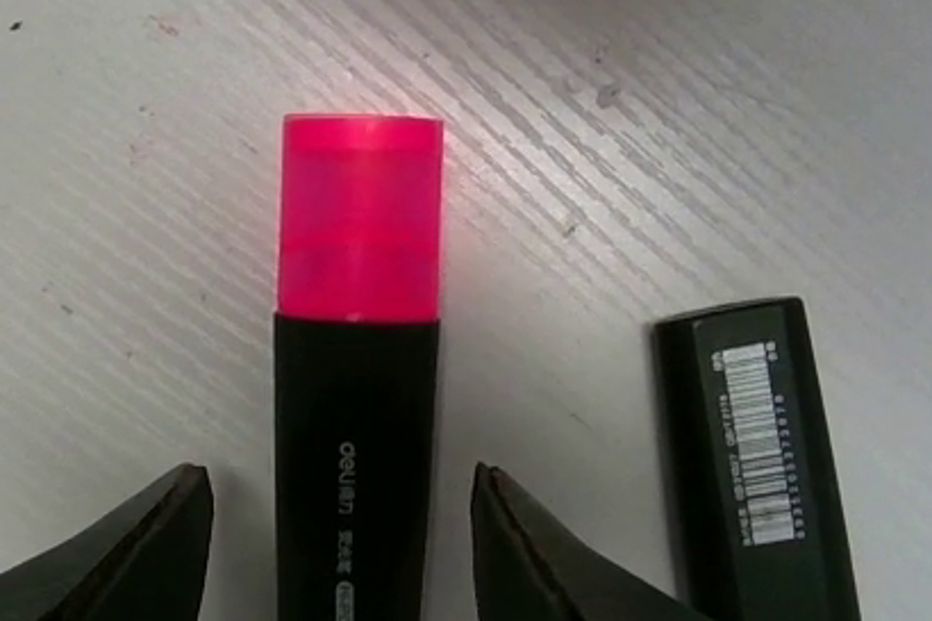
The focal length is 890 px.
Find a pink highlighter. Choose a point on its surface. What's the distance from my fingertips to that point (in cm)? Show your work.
Where the fingertips would meet: pixel (338, 488), depth: about 14.9 cm
Pink highlighter: pixel (360, 446), depth: about 14.5 cm
Ahead = object depth - fingertip depth = 14.5 - 14.9 = -0.4 cm
Right of the fingertips: about 0.4 cm
Down from the fingertips: about -0.7 cm
Straight-line distance = sqrt(ahead^2 + right^2 + down^2) = sqrt((-0.4)^2 + 0.4^2 + (-0.7)^2) = 0.9 cm
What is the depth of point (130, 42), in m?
0.152
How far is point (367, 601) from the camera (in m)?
0.151
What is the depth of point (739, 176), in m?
0.147
